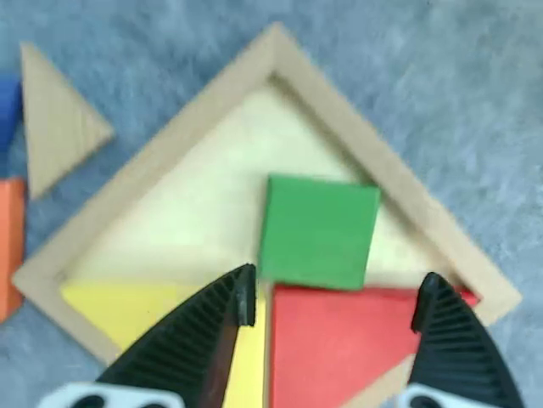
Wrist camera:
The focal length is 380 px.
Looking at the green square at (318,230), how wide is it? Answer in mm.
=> Maybe 35 millimetres.
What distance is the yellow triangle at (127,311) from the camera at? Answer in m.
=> It's about 0.127 metres away.
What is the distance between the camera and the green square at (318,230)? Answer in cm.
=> Somewhere near 12.2 centimetres.
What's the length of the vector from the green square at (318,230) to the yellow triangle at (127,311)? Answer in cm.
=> Looks like 6.8 centimetres.
